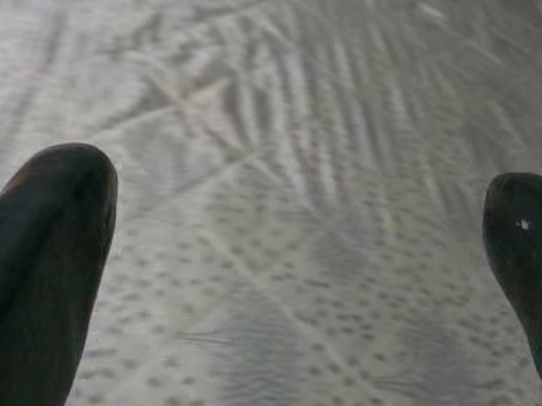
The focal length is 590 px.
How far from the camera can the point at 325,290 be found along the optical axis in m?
0.49

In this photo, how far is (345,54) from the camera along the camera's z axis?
0.73 m

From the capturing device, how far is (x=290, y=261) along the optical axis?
497 mm

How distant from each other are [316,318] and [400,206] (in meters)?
0.17

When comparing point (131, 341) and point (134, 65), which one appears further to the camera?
point (134, 65)

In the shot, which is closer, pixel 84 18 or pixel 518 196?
pixel 518 196

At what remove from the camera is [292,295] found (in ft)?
1.56

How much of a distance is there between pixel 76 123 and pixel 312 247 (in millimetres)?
238

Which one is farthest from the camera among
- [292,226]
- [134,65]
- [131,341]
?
[134,65]

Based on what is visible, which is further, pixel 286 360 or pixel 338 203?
pixel 338 203

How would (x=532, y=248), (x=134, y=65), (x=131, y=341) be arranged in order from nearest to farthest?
1. (x=532, y=248)
2. (x=131, y=341)
3. (x=134, y=65)

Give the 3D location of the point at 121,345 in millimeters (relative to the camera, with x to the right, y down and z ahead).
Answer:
(-102, 96, 412)

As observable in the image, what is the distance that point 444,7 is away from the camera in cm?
91.4

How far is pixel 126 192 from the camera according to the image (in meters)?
0.50

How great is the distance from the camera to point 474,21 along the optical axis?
915 mm

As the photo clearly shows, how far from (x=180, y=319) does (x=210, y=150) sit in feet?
0.59

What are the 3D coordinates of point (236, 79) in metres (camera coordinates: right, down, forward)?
(-0.037, -0.136, 0.639)

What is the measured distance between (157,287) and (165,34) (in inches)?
12.93

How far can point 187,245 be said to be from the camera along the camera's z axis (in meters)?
0.48

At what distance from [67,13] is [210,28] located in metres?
0.16

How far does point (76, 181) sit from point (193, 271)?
38.4 centimetres

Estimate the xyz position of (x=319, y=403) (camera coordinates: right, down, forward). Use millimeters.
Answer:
(34, 139, 427)

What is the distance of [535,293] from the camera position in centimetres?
8.8
